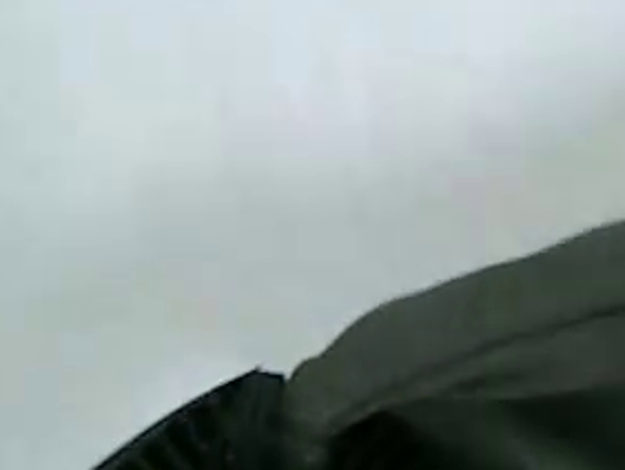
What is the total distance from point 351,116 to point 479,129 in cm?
3.1

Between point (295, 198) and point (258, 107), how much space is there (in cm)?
2.5

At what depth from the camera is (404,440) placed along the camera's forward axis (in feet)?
0.382

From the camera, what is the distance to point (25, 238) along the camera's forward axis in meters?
0.260

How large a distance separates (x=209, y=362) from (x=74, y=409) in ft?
0.123

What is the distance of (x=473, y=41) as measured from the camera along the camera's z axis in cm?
23.3

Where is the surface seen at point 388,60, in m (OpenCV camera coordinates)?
(0.018, -0.041, 0.238)

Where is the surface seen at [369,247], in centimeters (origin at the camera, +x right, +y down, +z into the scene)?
(1.3, 0.3, 23.2)

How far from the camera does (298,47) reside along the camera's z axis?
245 millimetres

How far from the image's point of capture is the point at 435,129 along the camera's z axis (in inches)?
9.12

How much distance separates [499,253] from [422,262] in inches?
0.70

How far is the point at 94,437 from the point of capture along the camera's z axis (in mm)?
245

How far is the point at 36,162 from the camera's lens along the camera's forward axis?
0.862 ft

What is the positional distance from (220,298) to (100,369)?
36mm

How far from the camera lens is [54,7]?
0.269 meters

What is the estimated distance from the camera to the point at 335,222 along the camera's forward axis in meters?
0.235

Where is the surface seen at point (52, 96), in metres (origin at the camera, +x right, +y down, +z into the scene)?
(-0.068, -0.036, 0.265)
